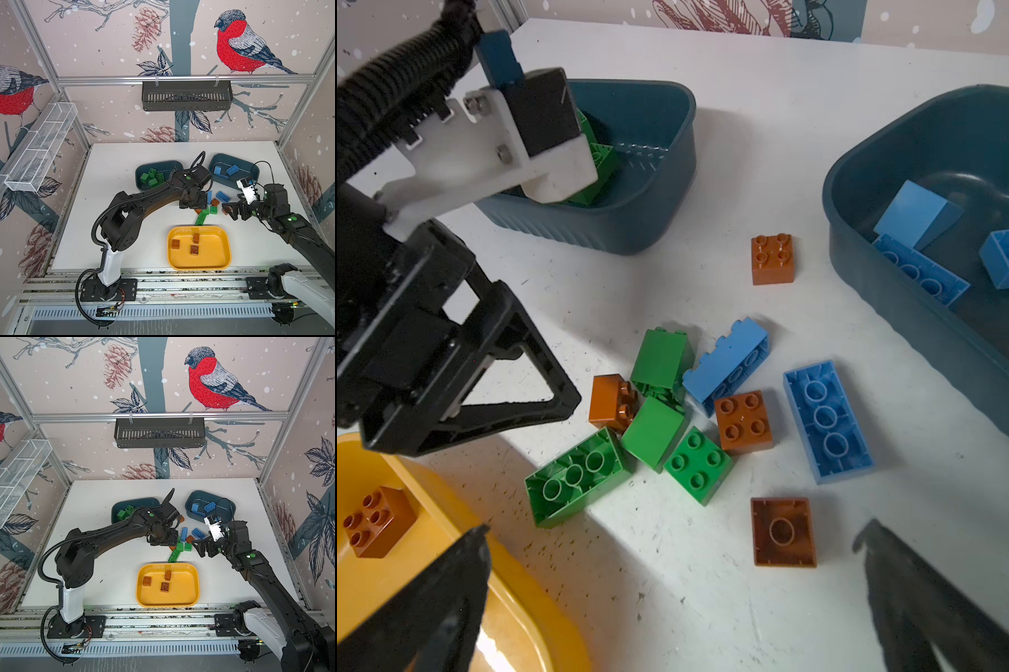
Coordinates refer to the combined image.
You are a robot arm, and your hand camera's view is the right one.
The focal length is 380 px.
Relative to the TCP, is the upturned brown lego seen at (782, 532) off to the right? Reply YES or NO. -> YES.
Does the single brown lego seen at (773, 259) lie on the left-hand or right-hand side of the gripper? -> Right.
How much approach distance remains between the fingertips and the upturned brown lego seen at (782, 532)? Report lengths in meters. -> Approx. 0.078 meters.
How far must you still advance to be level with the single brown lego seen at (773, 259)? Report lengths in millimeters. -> Approx. 223 millimeters.
